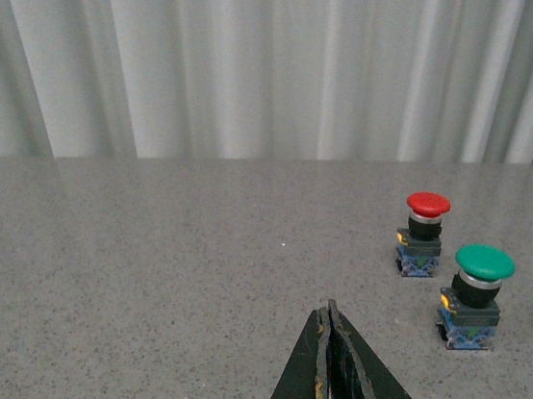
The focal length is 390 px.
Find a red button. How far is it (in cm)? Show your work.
Position in the image: (426, 204)
Edges: (408, 204), (449, 204)
Size in the image = 449 - 408 = 41 px
Physical size ≈ 3.6 cm
Depth = focal length · physical size / size in the image = 390 · 3.6 / 41 = 34.2 cm
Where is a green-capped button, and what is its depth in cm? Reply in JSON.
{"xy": [484, 261], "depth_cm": 26.2}
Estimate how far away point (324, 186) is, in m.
0.577
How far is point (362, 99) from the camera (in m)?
0.640
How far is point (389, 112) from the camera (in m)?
0.648
